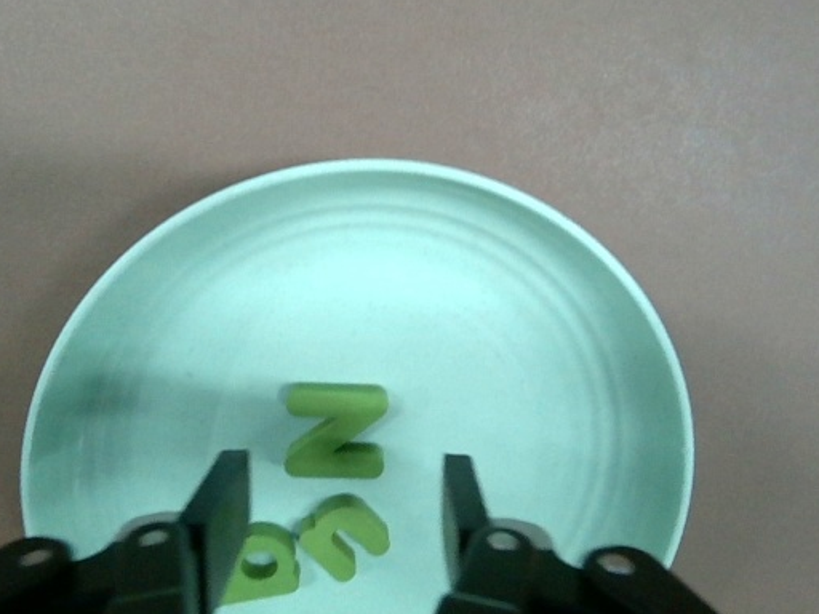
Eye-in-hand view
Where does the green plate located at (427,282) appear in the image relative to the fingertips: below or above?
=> Above.
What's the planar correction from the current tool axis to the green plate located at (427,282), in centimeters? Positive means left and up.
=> (-2.4, +5.6)
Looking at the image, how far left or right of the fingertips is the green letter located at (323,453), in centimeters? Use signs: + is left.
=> +0.9
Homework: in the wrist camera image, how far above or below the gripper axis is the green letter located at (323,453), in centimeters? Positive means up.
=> +0.2
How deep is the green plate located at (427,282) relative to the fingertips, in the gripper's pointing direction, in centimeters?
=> 3.1
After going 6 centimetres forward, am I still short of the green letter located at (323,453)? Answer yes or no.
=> No.
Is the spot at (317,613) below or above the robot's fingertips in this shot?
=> Below.
